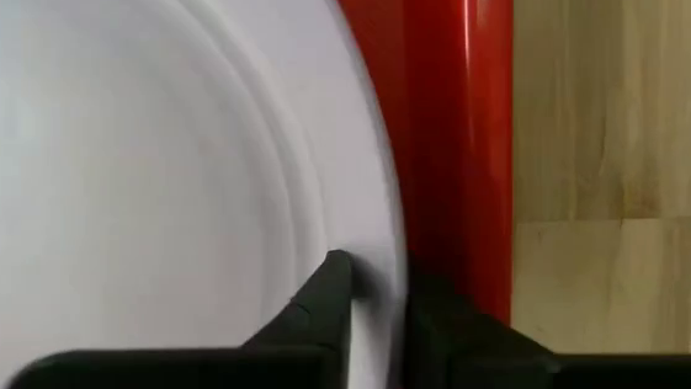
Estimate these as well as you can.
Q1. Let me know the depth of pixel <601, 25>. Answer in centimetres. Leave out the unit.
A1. 8.7

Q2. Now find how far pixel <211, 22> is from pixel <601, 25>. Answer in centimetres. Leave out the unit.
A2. 8.9

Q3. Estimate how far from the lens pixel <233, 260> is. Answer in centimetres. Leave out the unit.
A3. 11.4

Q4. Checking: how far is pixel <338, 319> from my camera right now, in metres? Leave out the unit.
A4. 0.069

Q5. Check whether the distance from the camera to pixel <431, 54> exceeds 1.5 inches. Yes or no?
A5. Yes

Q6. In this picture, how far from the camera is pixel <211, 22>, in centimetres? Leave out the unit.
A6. 9.9

